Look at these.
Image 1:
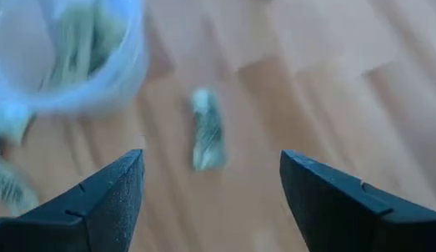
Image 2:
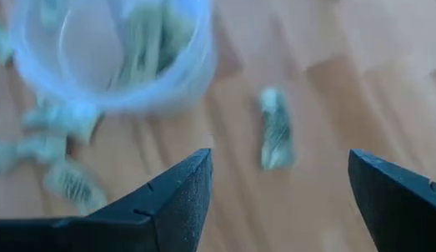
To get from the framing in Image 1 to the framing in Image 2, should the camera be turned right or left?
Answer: Left.
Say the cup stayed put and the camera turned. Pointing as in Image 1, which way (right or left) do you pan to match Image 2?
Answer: Left.
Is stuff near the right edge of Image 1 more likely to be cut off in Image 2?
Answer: Yes.
